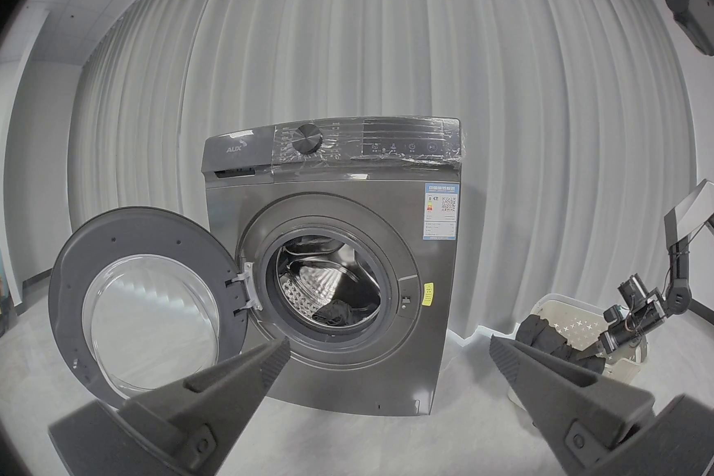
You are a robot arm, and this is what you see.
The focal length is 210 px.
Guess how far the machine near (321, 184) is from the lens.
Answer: Roughly 40.2 cm.
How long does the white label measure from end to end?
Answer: Probably 11.0 cm.
